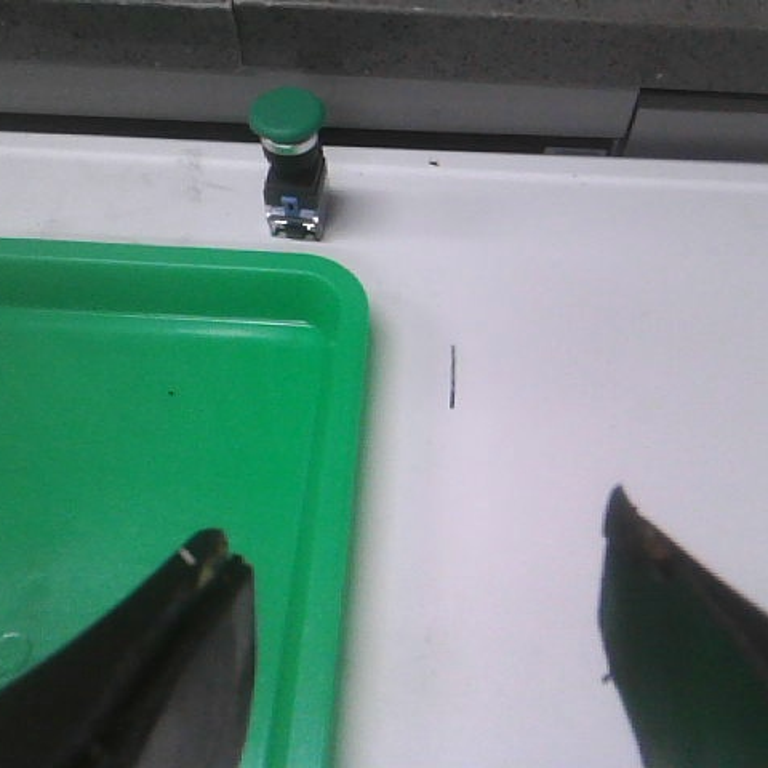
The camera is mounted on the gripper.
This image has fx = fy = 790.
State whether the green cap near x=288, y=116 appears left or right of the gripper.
Left, judging by the image.
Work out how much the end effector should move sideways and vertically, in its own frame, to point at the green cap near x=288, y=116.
It's 2.5 in left and 1.9 in up.
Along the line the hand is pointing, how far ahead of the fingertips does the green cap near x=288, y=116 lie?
About 12.1 in, forward only.
